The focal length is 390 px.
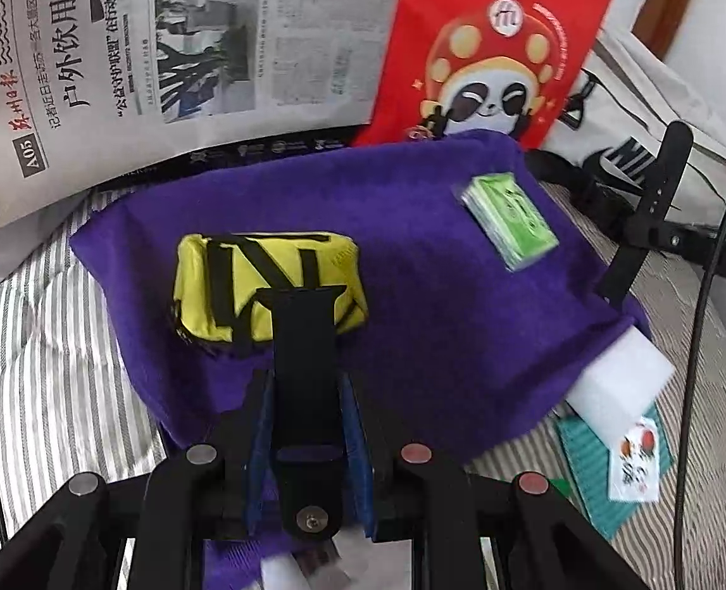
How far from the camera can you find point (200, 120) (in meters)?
0.20

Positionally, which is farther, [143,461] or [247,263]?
[247,263]

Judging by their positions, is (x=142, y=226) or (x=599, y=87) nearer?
(x=142, y=226)

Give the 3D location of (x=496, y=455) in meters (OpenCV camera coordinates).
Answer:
(0.081, 0.094, 0.207)

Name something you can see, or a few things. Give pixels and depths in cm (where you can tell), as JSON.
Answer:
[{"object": "newspaper", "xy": [161, 7], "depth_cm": 14.4}, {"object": "yellow pouch", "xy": [262, 279]}, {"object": "purple towel", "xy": [407, 247], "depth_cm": 27.0}, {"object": "striped bedcover", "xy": [28, 380], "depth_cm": 15.5}, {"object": "white foam block", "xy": [623, 380], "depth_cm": 20.1}]

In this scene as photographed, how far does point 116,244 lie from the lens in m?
0.18

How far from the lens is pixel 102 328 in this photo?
0.19 m

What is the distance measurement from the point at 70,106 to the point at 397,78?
221mm

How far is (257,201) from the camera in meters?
0.24

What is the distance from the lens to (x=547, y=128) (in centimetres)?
36.5

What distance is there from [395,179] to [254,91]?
12.6 cm

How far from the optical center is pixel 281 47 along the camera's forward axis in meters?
0.20

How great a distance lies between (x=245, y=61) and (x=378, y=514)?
23.3 cm

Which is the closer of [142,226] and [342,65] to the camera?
[142,226]

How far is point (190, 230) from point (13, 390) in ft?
0.49

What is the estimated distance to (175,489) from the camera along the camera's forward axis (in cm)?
6.2

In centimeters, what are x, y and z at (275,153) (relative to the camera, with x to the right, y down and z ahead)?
(-6.2, -10.4, 26.8)

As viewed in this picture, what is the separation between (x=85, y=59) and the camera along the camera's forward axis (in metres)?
0.14
